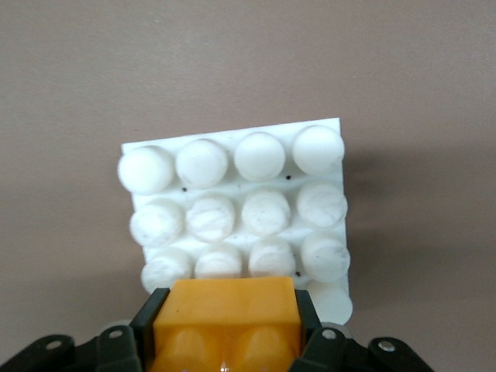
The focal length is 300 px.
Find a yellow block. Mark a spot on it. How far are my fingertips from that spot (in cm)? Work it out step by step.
Where the fingertips would meet: at (231, 302), depth ≈ 16.4 cm
Yellow block: at (215, 325), depth ≈ 11.9 cm
Ahead = object depth − fingertip depth = 11.9 − 16.4 = -4.5 cm
Right of the fingertips ≈ -0.3 cm
Down from the fingertips ≈ -0.8 cm
Distance = √(ahead² + right² + down²) = √((-4.5)² + (-0.3)² + (-0.8)²) = 4.6 cm
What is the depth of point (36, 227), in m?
0.185
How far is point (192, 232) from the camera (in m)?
0.169
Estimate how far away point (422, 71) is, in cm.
16.1
